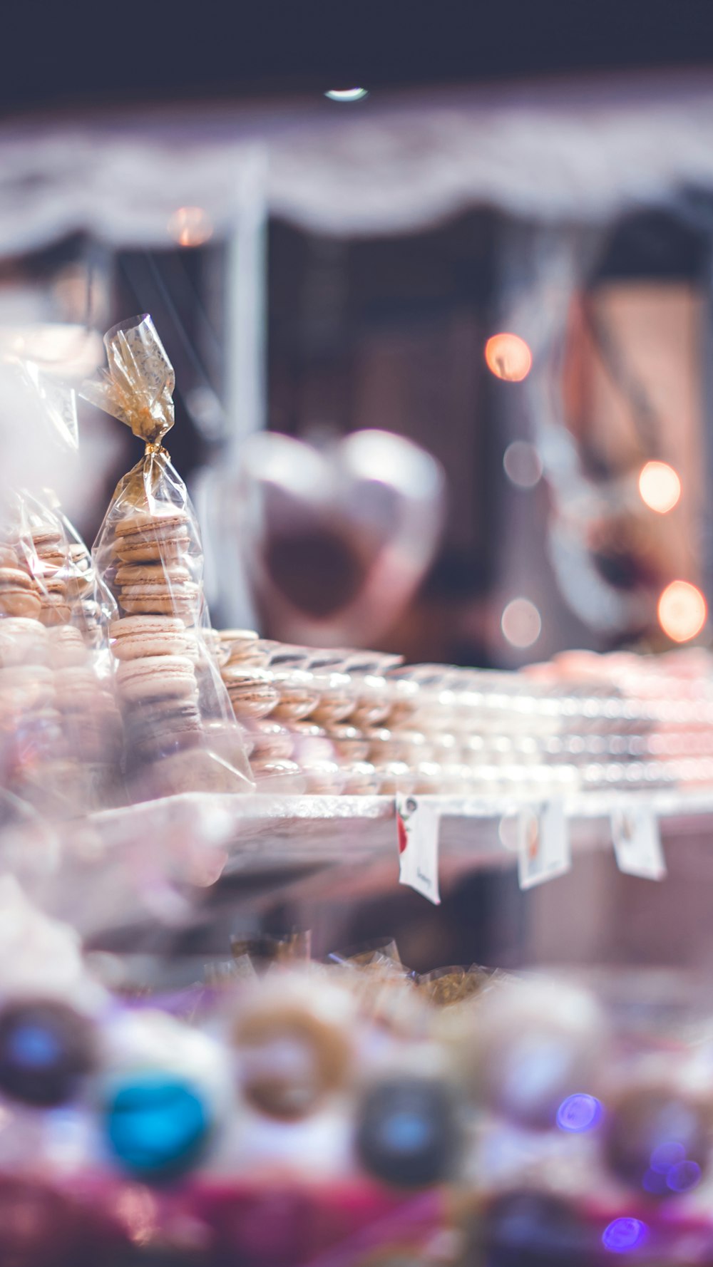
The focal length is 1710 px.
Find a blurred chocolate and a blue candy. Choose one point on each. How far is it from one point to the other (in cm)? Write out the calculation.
Blurred chocolate: pixel (408, 1131), depth: about 66.4 cm
Blue candy: pixel (157, 1125), depth: about 63.4 cm
Gap in the image plane: about 9.4 cm
Depth gap = 66.4 - 63.4 = 3.0 cm
Total distance = sqrt(gap in the image plane^2 + depth gap^2) = sqrt(9.4^2 + 3.0^2) = 9.9 cm
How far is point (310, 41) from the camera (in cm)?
77.2
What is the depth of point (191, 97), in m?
0.789
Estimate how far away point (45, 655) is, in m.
0.633
